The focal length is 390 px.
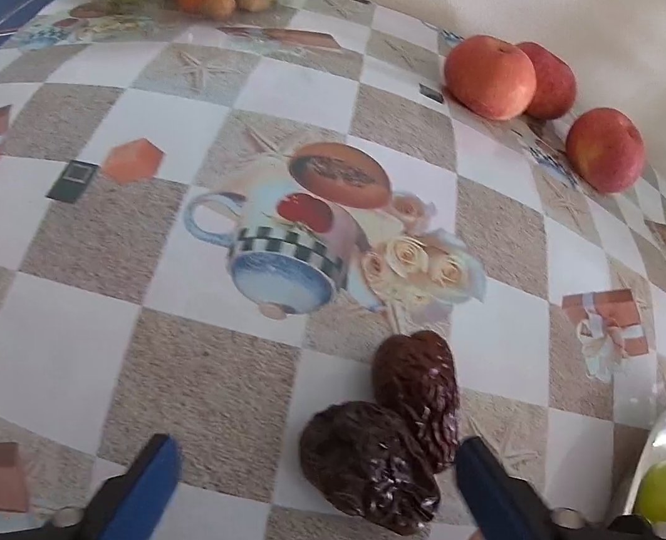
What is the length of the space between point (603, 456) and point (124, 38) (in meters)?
0.407

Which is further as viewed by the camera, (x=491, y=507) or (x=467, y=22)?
(x=467, y=22)

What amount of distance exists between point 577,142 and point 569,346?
187mm

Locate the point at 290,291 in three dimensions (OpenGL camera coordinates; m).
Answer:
(-0.017, -0.009, -0.153)

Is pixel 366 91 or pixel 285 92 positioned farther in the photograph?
pixel 366 91

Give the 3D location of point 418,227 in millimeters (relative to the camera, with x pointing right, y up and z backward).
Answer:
(42, 21, -185)

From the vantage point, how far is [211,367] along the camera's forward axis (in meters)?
0.130

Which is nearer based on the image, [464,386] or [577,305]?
[464,386]

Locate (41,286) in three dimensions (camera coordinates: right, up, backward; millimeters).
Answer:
(-118, -2, -124)

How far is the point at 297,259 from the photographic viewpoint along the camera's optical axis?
0.523 feet

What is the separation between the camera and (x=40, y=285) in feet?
0.407

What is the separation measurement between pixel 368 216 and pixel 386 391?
8.7 cm

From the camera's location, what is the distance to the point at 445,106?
25.1 cm

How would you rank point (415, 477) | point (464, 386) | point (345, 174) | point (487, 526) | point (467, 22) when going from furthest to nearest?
point (467, 22), point (345, 174), point (464, 386), point (415, 477), point (487, 526)

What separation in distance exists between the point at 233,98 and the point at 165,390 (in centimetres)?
15.7

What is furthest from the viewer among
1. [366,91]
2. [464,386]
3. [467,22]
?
[467,22]

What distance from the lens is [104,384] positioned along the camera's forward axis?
11.6cm

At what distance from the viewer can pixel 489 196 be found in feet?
0.690

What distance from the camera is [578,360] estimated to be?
181mm

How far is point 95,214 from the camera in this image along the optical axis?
5.67 inches

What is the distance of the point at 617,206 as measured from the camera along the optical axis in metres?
0.281

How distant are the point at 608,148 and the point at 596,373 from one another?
0.606ft

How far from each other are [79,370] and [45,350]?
18 mm
